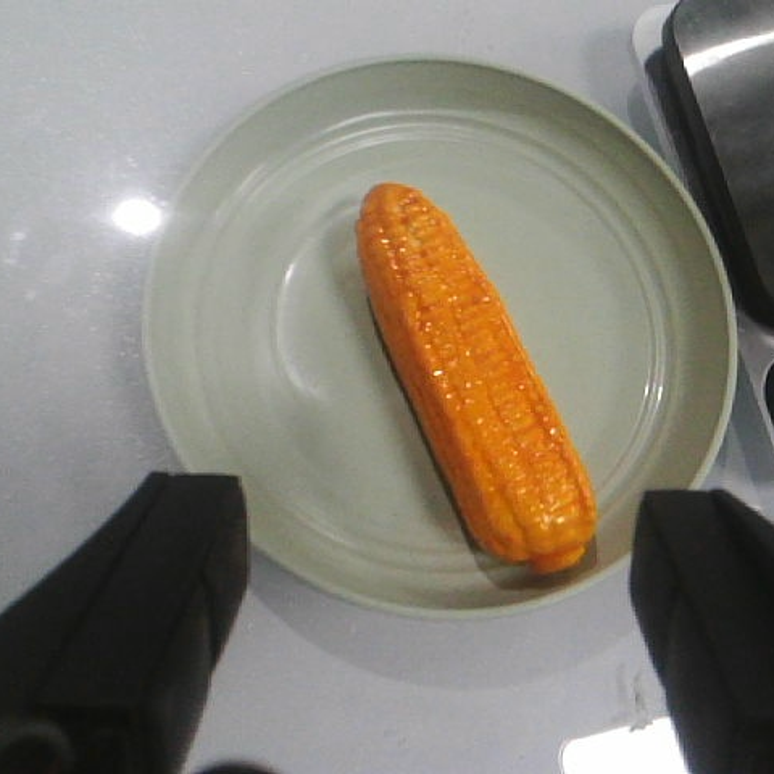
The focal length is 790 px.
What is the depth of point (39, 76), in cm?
30.0
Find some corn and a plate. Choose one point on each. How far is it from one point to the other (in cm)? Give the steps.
Corn: at (503, 452), depth ~ 23.3 cm
Plate: at (278, 394), depth ~ 26.6 cm
Difference in the image plane ~ 7.5 cm
Depth difference = 26.6 - 23.3 = 3.3 cm
Distance = sqrt(difference in the image plane**2 + depth difference**2) = sqrt(7.5**2 + 3.3**2) = 8.2 cm
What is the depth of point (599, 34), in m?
0.348
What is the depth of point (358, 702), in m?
0.249
